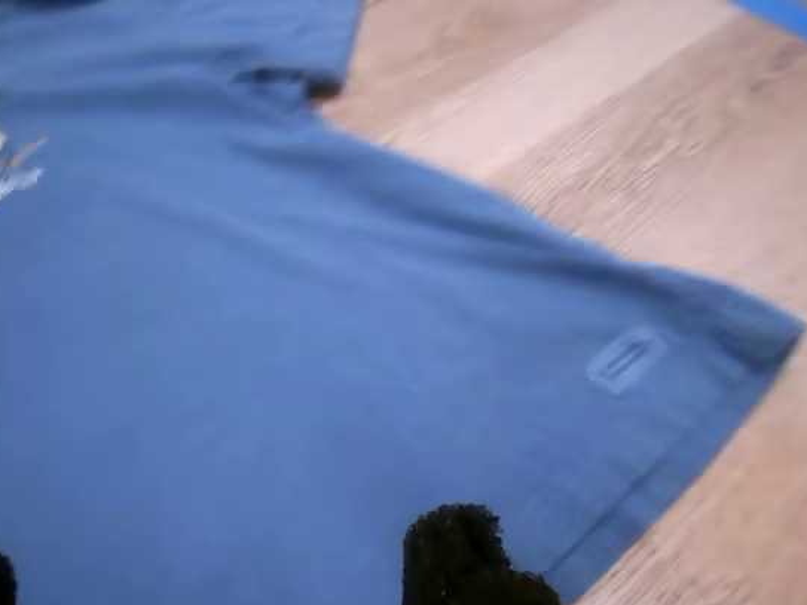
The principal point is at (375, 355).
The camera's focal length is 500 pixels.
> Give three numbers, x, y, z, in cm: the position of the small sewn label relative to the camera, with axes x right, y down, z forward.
(10.9, 0.2, 21.9)
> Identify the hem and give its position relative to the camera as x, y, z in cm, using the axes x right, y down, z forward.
(11.0, 5.3, 19.9)
